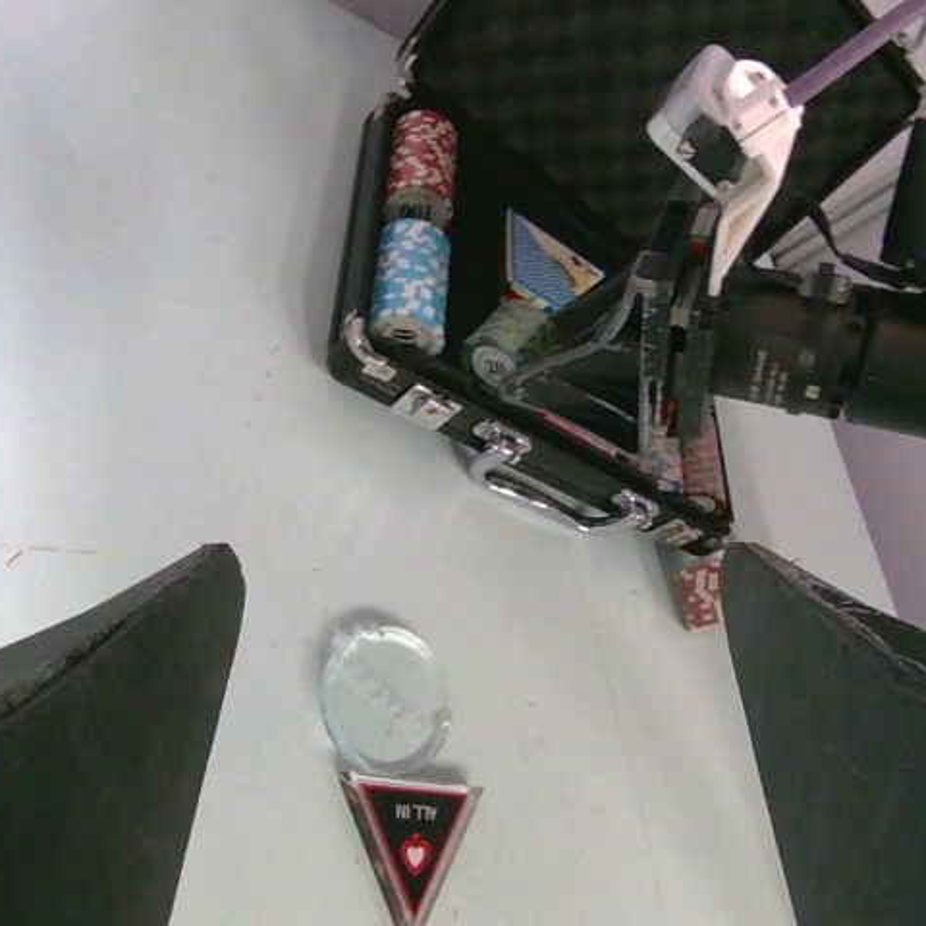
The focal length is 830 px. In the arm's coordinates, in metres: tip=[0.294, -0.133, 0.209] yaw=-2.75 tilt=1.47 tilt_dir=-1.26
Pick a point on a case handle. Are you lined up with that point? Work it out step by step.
Case handle: pixel (508, 444)
Where the gripper would land if lowered straight down: (96, 760)
Error right in the image: about 0.153 m
Error up in the image: about 0.172 m
Image right, in the arm's axes = (cos(yaw), sin(yaw)) = (cos(-2.75), sin(-2.75)) = (-0.924, -0.382)
Image up, in the arm's axes = (-sin(yaw), cos(yaw)) = (0.382, -0.924)
Move = error right * image right + error up * image up = 0.153 * (-0.924, -0.382) + 0.172 * (0.382, -0.924) = (-0.076, -0.217) m
New position = tip + move = (0.294, -0.133) + (-0.076, -0.217) = (0.218, -0.350) m
Distance to move = sqrt((-0.076)^2 + (-0.217)^2) = 0.230 m
Lined up (within 0.02 m)? 0.230 >= 0.02, so no
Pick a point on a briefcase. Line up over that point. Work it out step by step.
Briefcase: pixel (541, 76)
Where the gripper would land if lowered straight down: (96, 760)
Error right in the image: about 0.138 m
Error up in the image: about 0.413 m
Image right, in the arm's axes = (cos(yaw), sin(yaw)) = (cos(-2.75), sin(-2.75)) = (-0.924, -0.382)
Image up, in the arm's axes = (-sin(yaw), cos(yaw)) = (0.382, -0.924)
Move = error right * image right + error up * image up = 0.138 * (-0.924, -0.382) + 0.413 * (0.382, -0.924) = (0.030, -0.434) m
New position = tip + move = (0.294, -0.133) + (0.030, -0.434) = (0.324, -0.567) m
Distance to move = sqrt(0.030^2 + (-0.434)^2) = 0.435 m
Lined up already (within 0.02 m)? 0.435 >= 0.02, so no
